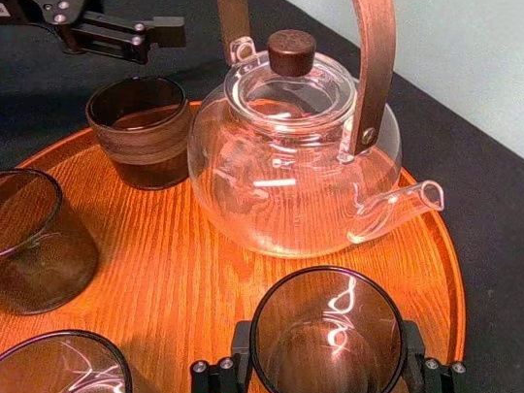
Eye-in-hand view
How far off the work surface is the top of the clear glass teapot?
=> About 12.8 centimetres.
